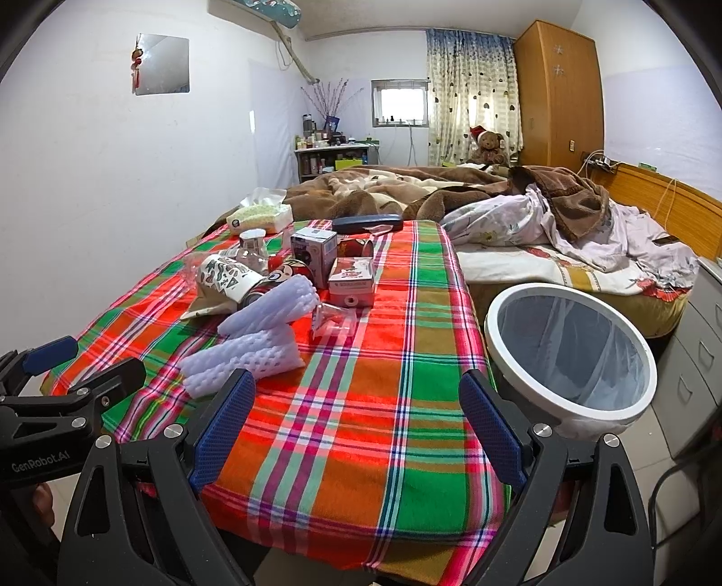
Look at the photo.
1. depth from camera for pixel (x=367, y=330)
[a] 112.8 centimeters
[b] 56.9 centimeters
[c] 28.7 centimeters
c
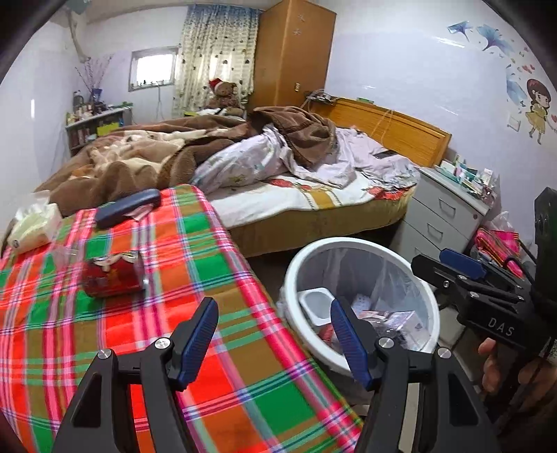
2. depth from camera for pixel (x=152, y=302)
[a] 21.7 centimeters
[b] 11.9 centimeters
a
